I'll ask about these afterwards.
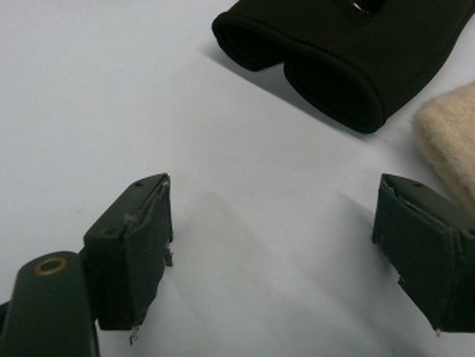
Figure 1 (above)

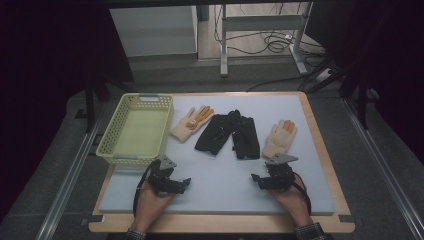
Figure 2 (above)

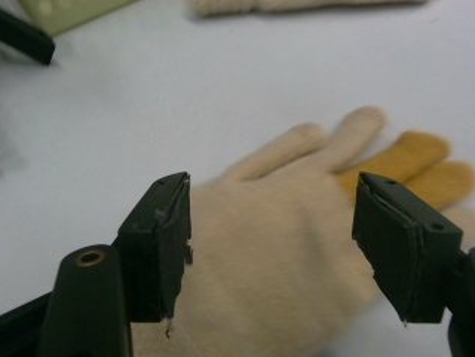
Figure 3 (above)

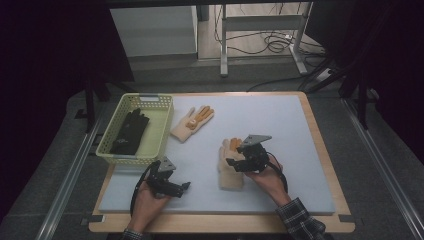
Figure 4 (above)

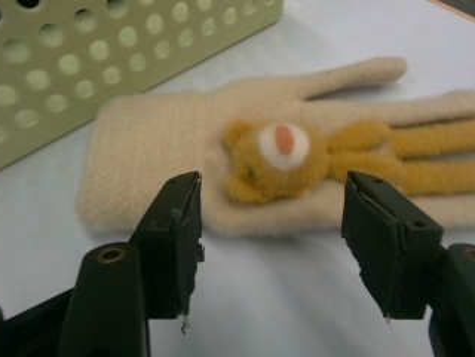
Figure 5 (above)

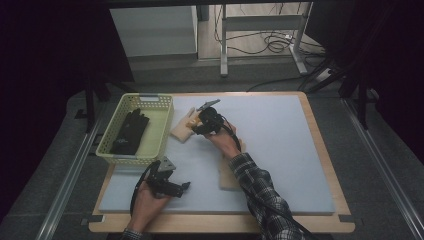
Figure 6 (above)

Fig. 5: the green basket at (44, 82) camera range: 148 millimetres
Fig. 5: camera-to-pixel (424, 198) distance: 130 millimetres
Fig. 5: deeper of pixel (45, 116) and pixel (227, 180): pixel (45, 116)
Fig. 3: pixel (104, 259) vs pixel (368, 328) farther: pixel (368, 328)
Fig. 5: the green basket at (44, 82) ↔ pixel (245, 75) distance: 104 millimetres
